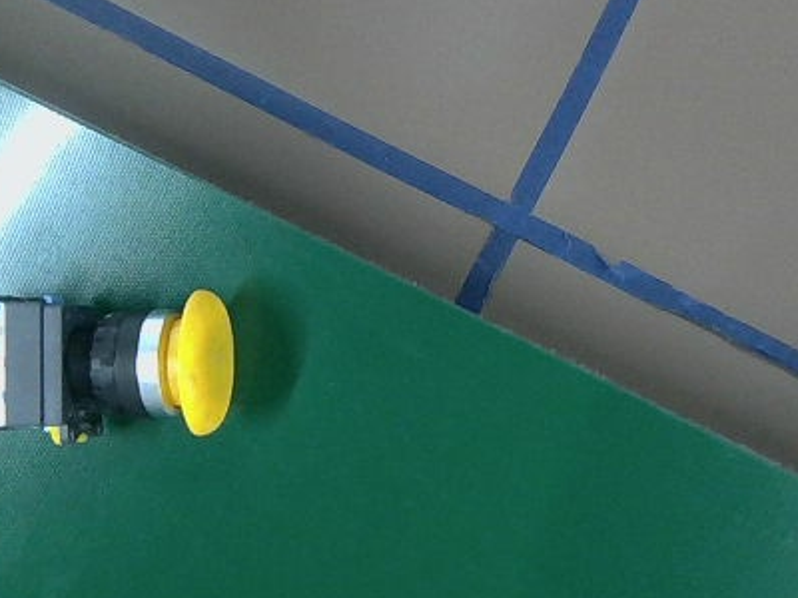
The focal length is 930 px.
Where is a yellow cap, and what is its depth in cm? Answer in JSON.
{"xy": [196, 345], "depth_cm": 24.3}
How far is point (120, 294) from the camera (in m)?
0.267
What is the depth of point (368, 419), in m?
0.266
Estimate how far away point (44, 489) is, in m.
0.266
